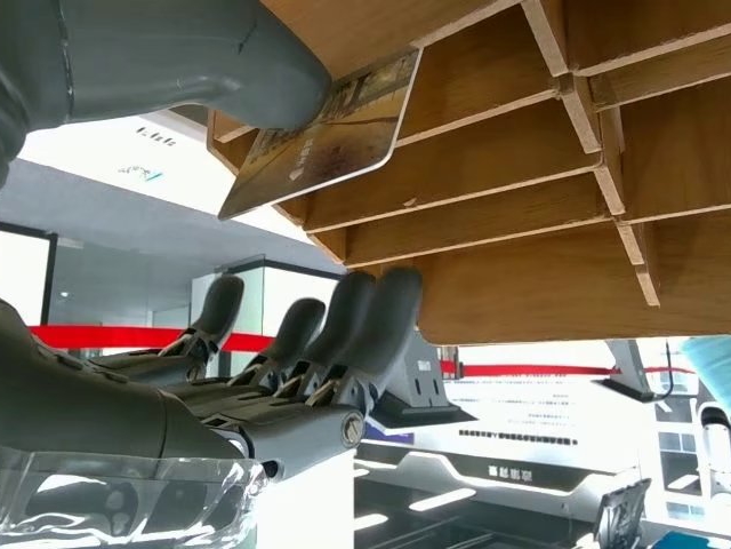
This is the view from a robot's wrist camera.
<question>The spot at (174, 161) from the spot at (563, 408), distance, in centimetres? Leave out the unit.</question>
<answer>630.1</answer>
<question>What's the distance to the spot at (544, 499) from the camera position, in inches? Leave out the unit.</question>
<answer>220.8</answer>
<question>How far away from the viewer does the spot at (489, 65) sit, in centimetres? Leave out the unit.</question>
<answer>13.1</answer>
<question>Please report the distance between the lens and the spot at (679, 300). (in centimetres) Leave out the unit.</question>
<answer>17.8</answer>
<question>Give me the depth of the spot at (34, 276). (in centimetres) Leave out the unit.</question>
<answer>278.0</answer>
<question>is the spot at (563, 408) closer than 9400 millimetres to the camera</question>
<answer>Yes.</answer>
